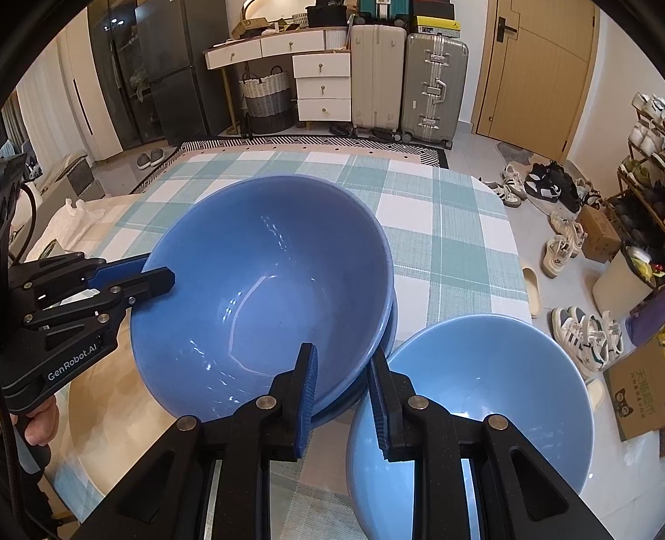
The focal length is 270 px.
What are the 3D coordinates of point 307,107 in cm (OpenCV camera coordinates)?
(-17.8, -111.9, 156.7)

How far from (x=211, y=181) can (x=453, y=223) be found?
0.432 metres

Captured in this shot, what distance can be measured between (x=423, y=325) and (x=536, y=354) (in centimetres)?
12.4

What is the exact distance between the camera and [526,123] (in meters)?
1.526

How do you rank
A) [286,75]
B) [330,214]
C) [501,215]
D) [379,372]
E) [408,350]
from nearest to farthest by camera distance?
[379,372]
[408,350]
[330,214]
[501,215]
[286,75]

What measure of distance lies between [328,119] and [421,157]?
69.6 cm

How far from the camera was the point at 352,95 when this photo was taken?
56.13 inches

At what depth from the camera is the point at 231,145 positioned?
1.681 meters

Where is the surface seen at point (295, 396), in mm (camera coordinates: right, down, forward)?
(-12, 39, 75)

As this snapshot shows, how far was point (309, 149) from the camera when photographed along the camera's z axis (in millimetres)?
1522

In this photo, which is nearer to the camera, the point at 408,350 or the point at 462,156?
the point at 408,350

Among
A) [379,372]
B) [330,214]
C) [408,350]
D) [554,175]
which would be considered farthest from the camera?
[554,175]

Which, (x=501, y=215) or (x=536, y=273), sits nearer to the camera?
(x=501, y=215)

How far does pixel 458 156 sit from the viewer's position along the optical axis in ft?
4.811

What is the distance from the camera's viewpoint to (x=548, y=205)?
1.145 meters

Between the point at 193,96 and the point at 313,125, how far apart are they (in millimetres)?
992

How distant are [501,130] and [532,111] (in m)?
0.366

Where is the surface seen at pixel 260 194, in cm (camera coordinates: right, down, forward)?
(-5.5, -5.7, 19.1)

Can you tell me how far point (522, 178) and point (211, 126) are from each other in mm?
2330

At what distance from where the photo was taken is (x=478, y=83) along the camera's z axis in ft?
4.766

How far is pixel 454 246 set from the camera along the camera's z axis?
0.317 m

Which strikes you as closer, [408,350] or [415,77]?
[408,350]

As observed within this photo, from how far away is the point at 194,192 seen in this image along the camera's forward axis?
43.9 centimetres
